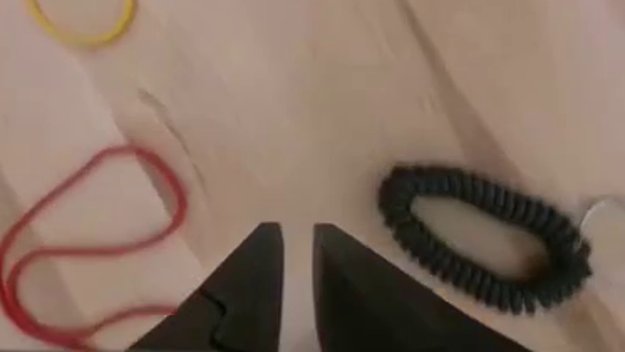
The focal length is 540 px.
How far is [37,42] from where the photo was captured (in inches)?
6.21

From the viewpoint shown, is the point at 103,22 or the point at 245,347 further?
the point at 103,22

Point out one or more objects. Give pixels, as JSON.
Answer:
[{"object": "red rubber band", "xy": [82, 248]}]

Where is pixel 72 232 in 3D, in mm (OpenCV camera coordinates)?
(-76, 18, 165)

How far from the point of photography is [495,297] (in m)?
0.158

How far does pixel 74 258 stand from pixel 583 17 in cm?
16.6

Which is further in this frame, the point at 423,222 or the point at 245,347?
the point at 423,222

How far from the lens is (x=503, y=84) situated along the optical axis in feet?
0.517

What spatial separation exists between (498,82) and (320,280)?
0.089 meters

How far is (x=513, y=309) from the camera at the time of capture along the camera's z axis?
0.159m

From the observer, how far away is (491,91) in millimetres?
158

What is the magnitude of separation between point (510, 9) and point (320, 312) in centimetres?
10.4

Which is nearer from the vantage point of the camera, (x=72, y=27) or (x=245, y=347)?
(x=245, y=347)

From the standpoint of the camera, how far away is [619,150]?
15.9cm

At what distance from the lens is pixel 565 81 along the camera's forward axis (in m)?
0.157

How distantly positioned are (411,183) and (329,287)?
2.87 inches

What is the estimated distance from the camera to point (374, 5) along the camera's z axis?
15.5 centimetres

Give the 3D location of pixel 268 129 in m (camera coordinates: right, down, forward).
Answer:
(-0.013, -0.014, 0.160)
